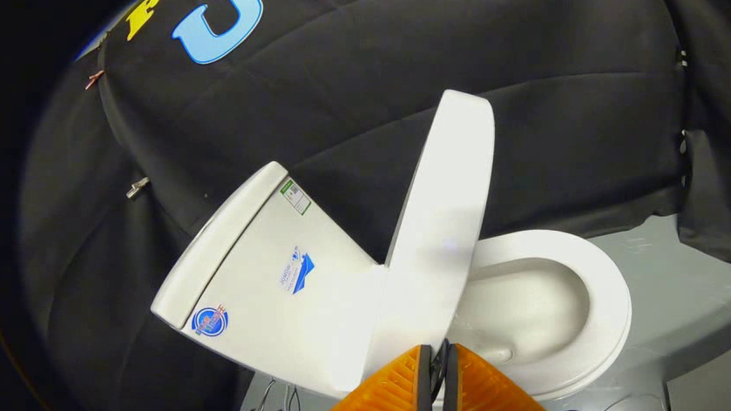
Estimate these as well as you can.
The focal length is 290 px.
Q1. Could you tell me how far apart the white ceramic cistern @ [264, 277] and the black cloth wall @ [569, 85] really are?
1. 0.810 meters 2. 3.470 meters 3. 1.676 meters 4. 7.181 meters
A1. 1.

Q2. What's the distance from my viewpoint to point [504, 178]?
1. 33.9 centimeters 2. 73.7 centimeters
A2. 2.

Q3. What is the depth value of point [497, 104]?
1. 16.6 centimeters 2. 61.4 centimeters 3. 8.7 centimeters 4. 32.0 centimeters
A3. 2.

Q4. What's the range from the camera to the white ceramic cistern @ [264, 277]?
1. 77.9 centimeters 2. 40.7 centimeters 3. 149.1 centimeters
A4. 2.

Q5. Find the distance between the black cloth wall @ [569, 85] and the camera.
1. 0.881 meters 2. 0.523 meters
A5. 2.

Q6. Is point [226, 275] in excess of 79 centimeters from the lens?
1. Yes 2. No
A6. 2.

